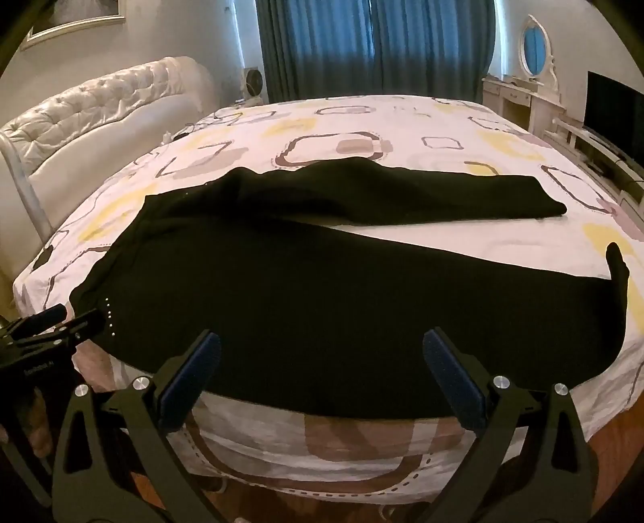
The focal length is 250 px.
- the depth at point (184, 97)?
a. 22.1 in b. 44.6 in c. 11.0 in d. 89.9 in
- b.
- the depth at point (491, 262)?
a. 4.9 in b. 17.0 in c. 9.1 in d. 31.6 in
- c.
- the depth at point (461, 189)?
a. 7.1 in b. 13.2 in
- b.
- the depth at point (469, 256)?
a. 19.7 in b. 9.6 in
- b.
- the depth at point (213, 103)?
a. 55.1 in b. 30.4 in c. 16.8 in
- a.
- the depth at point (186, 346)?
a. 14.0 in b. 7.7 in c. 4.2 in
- b.
